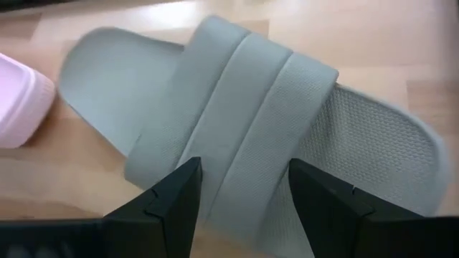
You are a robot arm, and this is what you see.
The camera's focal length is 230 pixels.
Question: Which direction, left or right in the image, do you nudge the grey slide at pixel x=225, y=99 to move it farther from the pink slide at pixel x=27, y=89?
Options: right | left
Answer: right

Question: If I put my fingers on the right side of the grey slide at pixel x=225, y=99, from the camera's view, are they between the grey slide at pixel x=225, y=99 and the pink slide at pixel x=27, y=89?
Options: no | yes
Answer: no

Question: If the pink slide at pixel x=27, y=89 were picked up and set down right beside the grey slide at pixel x=225, y=99, would it have moved mostly toward the camera or away from the camera?
Options: toward the camera | away from the camera
Answer: toward the camera

